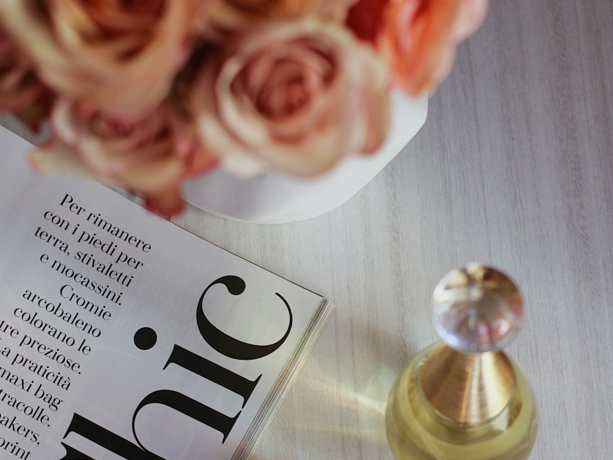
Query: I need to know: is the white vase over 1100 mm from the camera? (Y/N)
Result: N
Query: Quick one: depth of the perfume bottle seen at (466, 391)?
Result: 573 mm
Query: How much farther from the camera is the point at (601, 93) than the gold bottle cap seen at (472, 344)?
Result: 148 mm
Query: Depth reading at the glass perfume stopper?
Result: 541 mm
